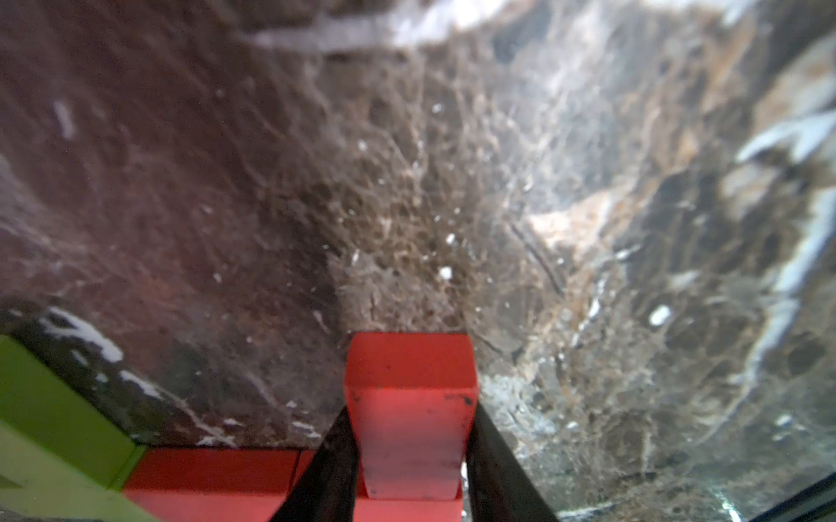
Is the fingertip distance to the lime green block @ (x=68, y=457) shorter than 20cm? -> yes
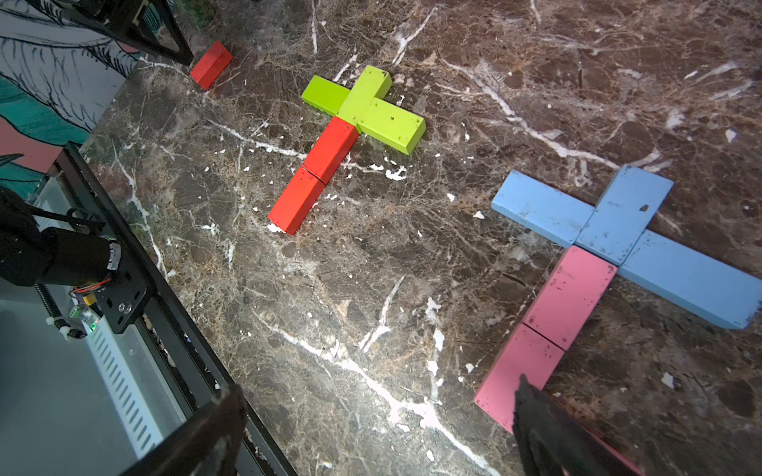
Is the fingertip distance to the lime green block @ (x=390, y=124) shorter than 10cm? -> no
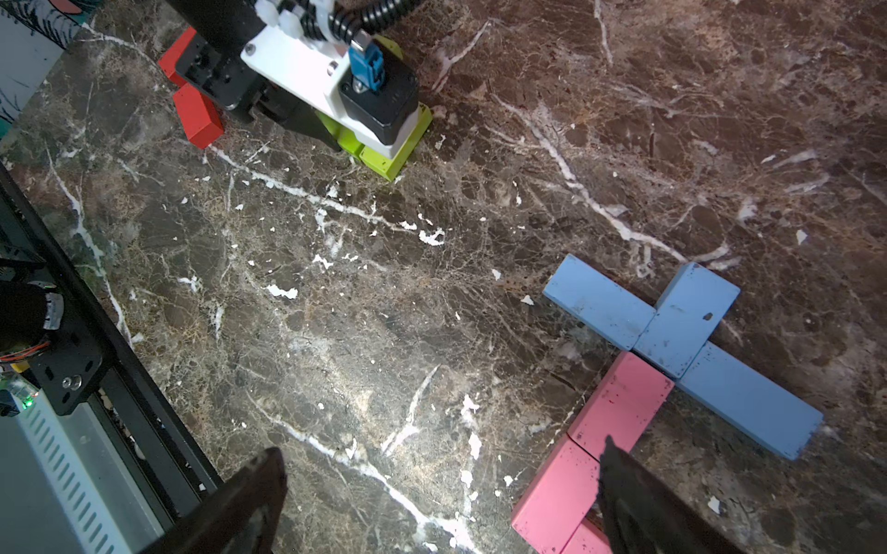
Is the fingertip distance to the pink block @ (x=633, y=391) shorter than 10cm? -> no
